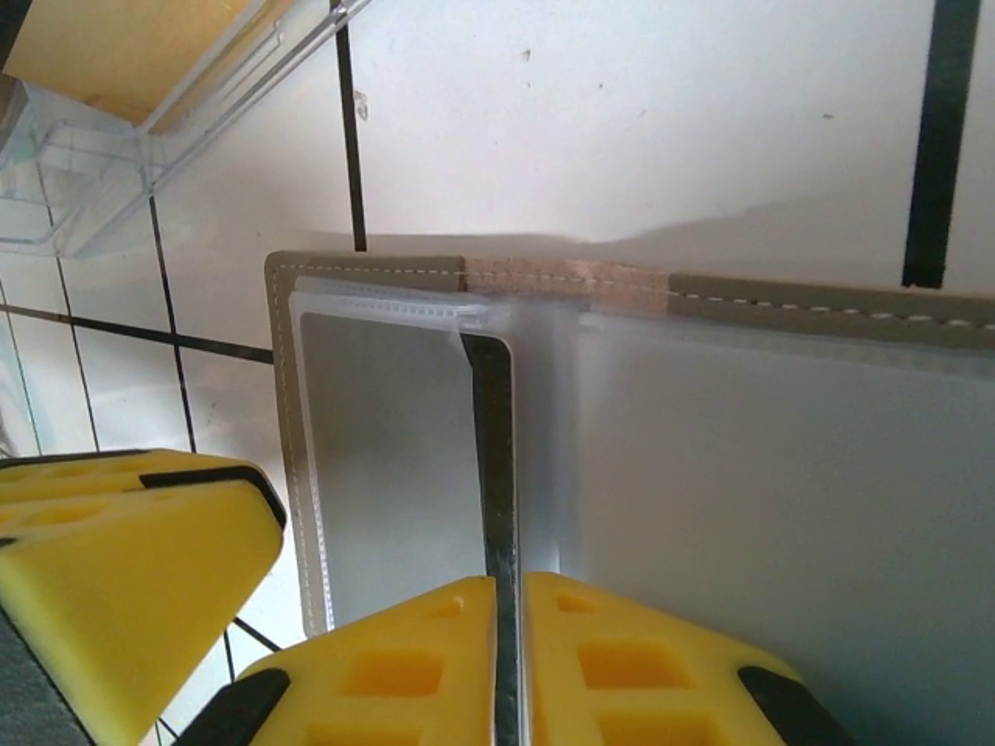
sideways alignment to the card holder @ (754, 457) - 2.9 cm right.
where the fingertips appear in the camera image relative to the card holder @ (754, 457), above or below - Below.
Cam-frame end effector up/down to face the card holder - Up.
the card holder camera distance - 7.4 cm.
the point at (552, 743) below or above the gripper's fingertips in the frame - Below.
